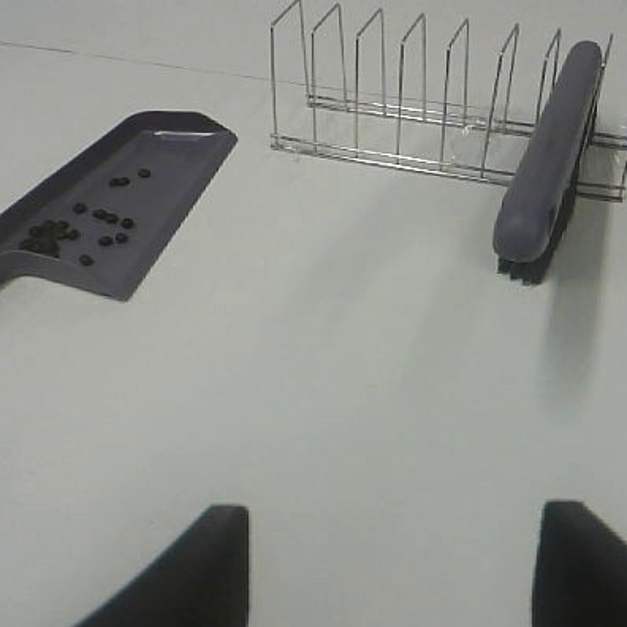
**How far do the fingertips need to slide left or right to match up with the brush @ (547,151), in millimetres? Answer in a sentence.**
I need to move sideways to line up with the brush @ (547,151), and the move is 96 mm right.

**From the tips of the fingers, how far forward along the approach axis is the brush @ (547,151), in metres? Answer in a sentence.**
The forward offset of the brush @ (547,151) from the gripper's fingertips along the tool axis is 0.363 m.

